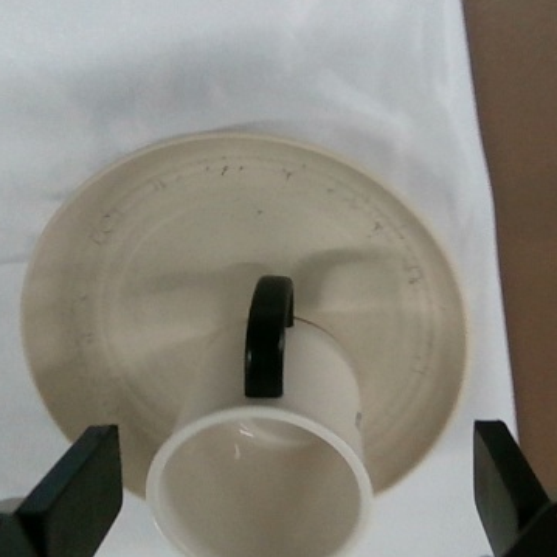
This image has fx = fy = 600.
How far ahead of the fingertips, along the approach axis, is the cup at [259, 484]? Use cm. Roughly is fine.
approximately 15cm

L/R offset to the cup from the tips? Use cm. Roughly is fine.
left by 3cm

